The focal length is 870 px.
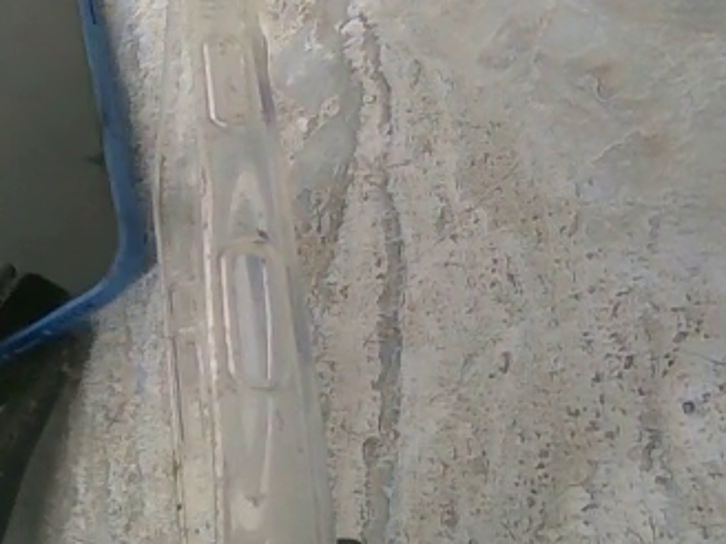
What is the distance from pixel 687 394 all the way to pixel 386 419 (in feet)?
0.173

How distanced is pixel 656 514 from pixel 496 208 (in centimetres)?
5.7

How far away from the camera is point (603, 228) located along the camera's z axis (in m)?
0.146

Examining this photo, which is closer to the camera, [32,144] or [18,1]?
[32,144]

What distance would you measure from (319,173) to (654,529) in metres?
0.093

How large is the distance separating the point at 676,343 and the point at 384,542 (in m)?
0.061

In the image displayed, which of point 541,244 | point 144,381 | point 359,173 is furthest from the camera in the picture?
point 144,381

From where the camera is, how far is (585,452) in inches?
5.52

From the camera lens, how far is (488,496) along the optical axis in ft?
0.484

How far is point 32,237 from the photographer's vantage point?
22.3 cm

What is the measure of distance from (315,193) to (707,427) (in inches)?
3.47

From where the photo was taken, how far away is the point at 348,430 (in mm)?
166

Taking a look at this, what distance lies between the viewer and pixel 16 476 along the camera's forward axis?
191 mm

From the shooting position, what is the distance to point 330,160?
0.182 m

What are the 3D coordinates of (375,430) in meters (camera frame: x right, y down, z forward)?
(0.002, 0.029, 0.162)

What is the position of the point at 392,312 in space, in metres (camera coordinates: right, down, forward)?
(0.005, 0.008, 0.166)

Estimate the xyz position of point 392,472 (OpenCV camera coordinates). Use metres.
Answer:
(0.005, 0.036, 0.159)

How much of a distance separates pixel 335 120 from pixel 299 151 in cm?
1.1

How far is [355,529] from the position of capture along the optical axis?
160 mm

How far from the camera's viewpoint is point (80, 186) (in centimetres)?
21.6

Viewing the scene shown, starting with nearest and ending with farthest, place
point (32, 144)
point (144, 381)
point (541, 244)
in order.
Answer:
point (541, 244)
point (144, 381)
point (32, 144)

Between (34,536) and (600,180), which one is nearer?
(600,180)

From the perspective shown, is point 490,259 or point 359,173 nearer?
point 490,259
